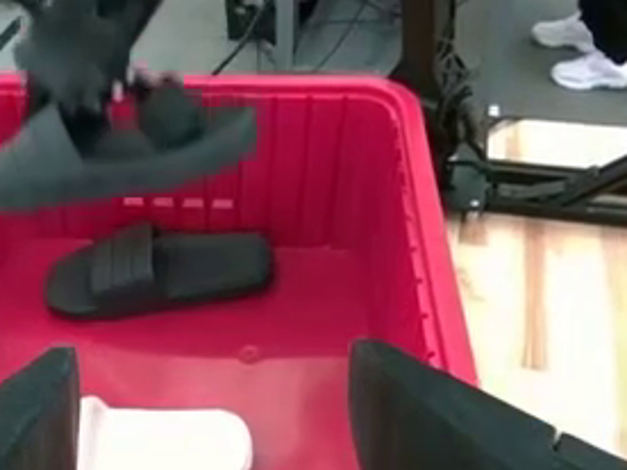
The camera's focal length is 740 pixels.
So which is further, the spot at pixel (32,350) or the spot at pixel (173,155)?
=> spot at pixel (32,350)
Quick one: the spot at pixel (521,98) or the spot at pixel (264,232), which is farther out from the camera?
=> spot at pixel (521,98)
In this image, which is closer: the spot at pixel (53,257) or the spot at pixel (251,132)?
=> spot at pixel (251,132)
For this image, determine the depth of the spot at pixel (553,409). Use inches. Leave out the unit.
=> 27.7
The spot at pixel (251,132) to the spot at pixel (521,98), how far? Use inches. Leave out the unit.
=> 89.2
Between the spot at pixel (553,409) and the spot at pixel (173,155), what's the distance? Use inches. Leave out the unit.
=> 16.8
